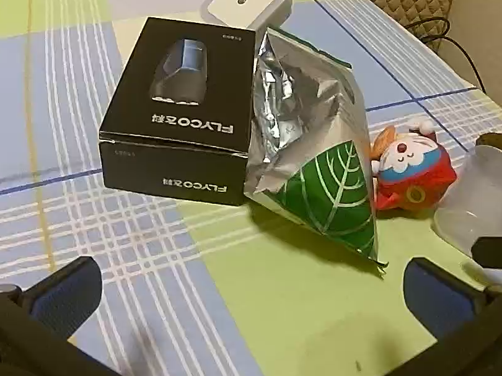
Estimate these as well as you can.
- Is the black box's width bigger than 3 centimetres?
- Yes.
